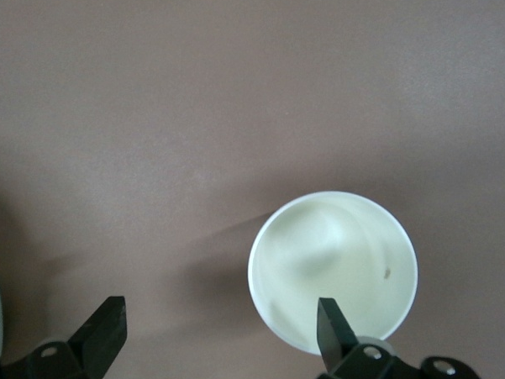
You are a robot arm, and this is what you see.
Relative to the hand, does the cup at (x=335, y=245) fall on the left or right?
right

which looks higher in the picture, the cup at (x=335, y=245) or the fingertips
the cup at (x=335, y=245)

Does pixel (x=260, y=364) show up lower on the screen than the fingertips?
yes

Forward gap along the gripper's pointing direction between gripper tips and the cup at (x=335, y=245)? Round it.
2 in

